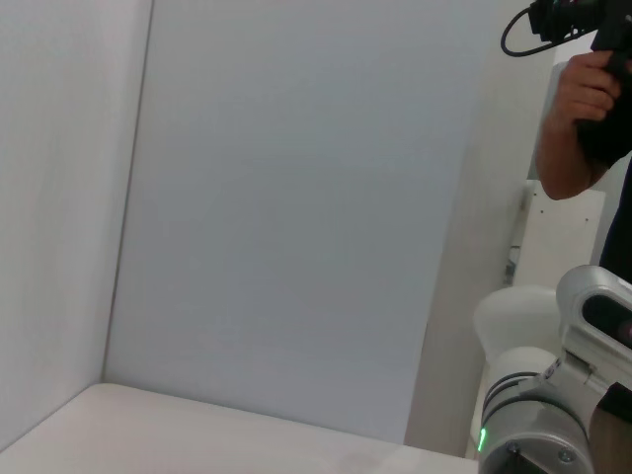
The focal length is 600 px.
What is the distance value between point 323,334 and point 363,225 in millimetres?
138

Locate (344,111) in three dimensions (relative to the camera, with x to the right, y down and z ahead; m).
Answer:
(0.039, -0.144, 0.674)

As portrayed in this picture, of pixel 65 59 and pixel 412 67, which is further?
pixel 412 67

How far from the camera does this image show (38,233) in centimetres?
53.9

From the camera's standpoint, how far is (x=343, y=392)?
720mm

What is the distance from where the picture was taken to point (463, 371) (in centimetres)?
169.6

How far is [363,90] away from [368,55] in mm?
37

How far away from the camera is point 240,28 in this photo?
2.204 feet

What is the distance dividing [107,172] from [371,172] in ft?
0.951

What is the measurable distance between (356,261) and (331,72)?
21.4 cm

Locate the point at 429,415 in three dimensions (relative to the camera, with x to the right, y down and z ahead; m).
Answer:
(0.340, 0.500, 1.718)

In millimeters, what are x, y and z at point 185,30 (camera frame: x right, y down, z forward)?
(-139, -234, 676)

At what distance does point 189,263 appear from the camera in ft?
2.331

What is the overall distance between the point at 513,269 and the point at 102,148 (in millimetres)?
1289

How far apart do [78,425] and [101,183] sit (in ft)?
0.860

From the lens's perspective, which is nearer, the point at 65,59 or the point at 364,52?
the point at 65,59

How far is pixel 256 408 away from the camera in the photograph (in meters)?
0.737

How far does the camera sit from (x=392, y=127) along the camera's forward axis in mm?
672

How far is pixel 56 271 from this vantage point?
58.6cm

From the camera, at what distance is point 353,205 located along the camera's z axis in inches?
27.00

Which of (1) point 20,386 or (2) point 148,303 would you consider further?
(2) point 148,303
